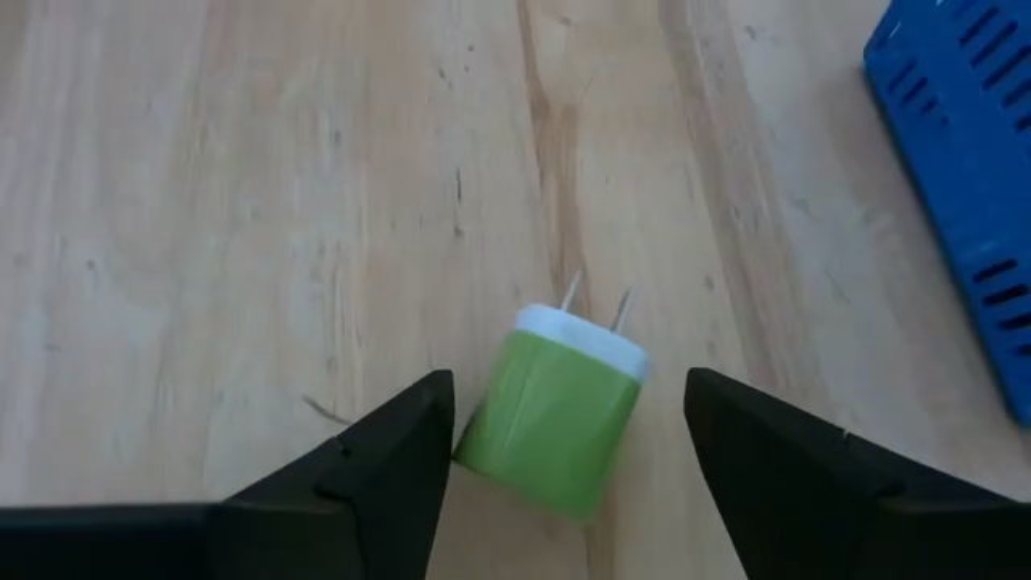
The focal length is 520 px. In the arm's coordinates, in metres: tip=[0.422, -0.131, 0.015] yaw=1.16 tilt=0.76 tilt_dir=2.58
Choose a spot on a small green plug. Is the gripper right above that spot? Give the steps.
Small green plug: pixel (551, 418)
Spot straight below the gripper: (568, 386)
Error right in the image ≈ -0.007 m
Error up in the image ≈ -0.009 m
Image right, in the arm's axes = (cos(yaw), sin(yaw)) = (cos(1.16), sin(1.16)) = (0.399, 0.917)
Image up, in the arm's axes = (-sin(yaw), cos(yaw)) = (-0.917, 0.399)
Move = error right × image right + error up × image up = -0.007 × (0.399, 0.917) + (-0.009) × (-0.917, 0.399) = (0.005, -0.010) m
Target = tip + move = (0.422, -0.131) + (0.005, -0.010) = (0.427, -0.141) m
Length of the move = √(0.005² + (-0.010)²) = 0.011 m
Lined up (within 0.02 m)? 0.011 < 0.02, so yes
